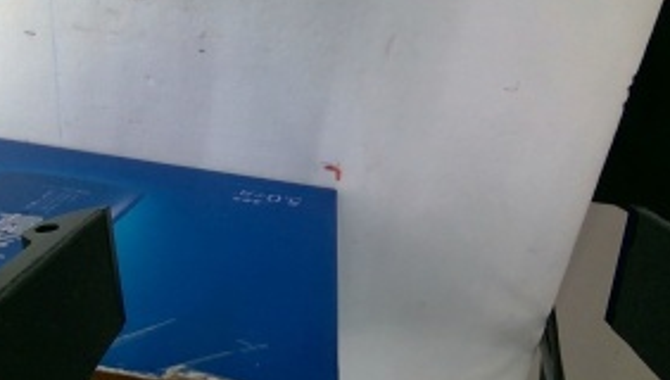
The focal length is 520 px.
How far from the camera would you say the box at (172, 250) is? No need to be exact. Spell it out.
Nineteen centimetres.

between pixel (300, 281) and pixel (15, 20) which is further from camera
Pixel (15, 20).

Camera distance of pixel (350, 86)? No need to be exact. Spell it out.
Twenty-seven centimetres.

